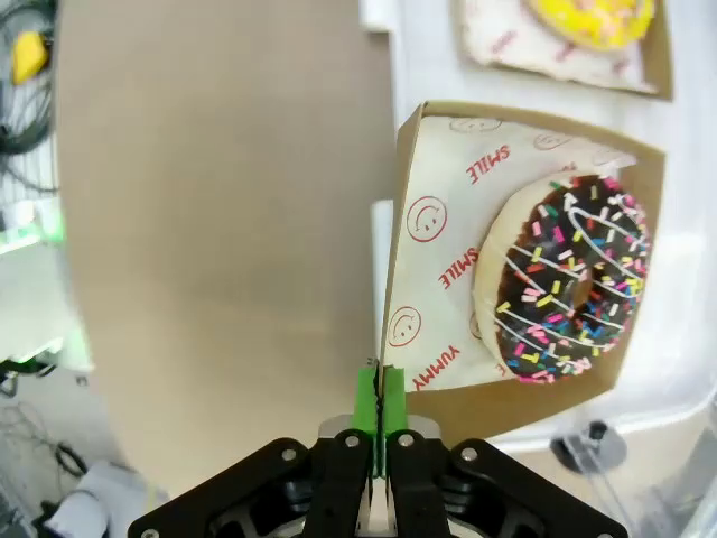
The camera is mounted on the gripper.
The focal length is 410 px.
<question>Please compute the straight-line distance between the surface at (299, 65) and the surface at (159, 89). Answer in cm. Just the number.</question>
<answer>10.0</answer>
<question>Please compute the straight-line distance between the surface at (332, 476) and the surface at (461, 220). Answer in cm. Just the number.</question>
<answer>10.5</answer>
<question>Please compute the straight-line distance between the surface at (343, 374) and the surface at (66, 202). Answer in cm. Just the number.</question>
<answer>26.0</answer>
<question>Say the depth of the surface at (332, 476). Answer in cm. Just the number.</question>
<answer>8.8</answer>
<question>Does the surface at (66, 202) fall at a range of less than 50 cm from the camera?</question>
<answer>yes</answer>
